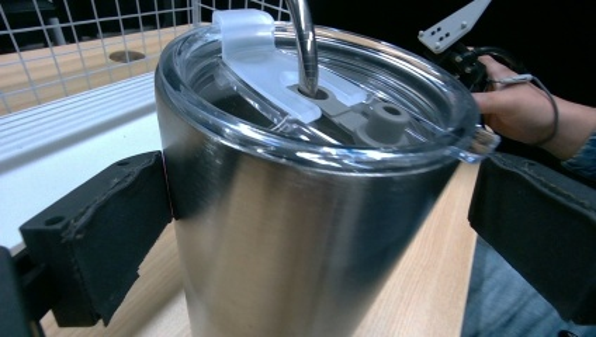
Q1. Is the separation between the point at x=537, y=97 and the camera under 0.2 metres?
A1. No.

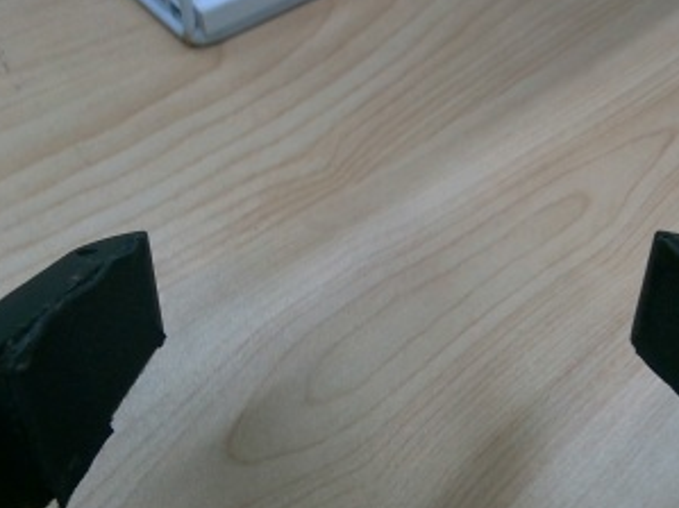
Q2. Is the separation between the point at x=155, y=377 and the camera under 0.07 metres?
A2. No.

